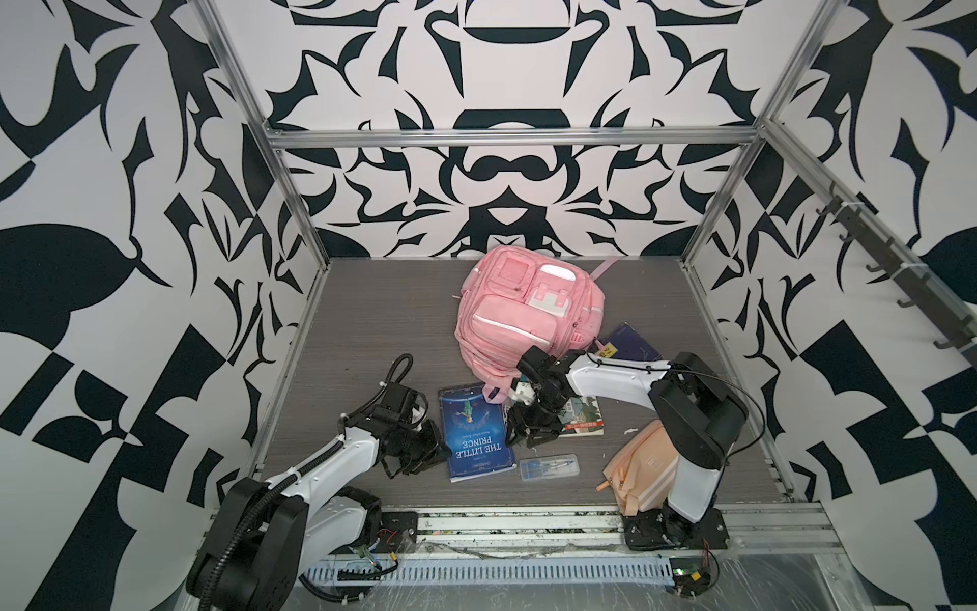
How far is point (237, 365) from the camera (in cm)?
86.7
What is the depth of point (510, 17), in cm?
77.9
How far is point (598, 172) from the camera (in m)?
1.067
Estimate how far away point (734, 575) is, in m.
0.711
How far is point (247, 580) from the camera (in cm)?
40.6
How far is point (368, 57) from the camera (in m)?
0.837
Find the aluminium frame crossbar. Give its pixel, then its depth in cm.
(274, 138), 95.1 cm
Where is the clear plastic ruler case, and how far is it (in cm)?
(546, 466), 82.6 cm
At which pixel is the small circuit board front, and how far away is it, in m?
(691, 575), 0.717 m
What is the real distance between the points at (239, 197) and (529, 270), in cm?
75.0
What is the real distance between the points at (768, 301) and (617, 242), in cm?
45.8
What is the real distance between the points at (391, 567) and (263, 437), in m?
0.453
